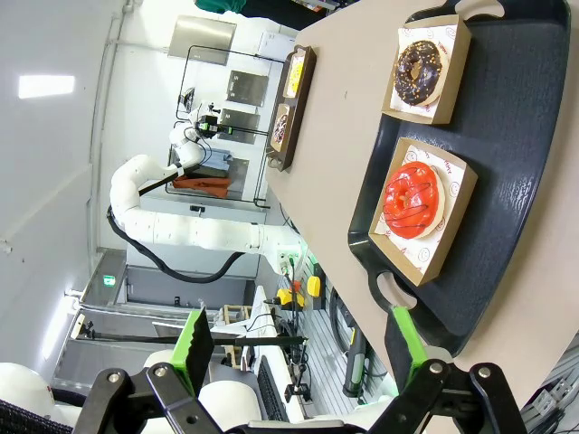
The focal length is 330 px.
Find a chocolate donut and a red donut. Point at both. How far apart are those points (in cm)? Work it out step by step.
Chocolate donut: at (422, 66), depth ≈ 35.7 cm
Red donut: at (409, 200), depth ≈ 36.0 cm
Difference in the image plane ≈ 17.3 cm
Depth difference = 36.0 − 35.7 = 0.3 cm
Straight-line distance = √(difference in the image plane² + depth difference²) = √(17.3² + 0.3²) = 17.3 cm
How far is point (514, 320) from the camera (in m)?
0.25
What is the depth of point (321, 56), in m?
0.82
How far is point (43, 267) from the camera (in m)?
2.58
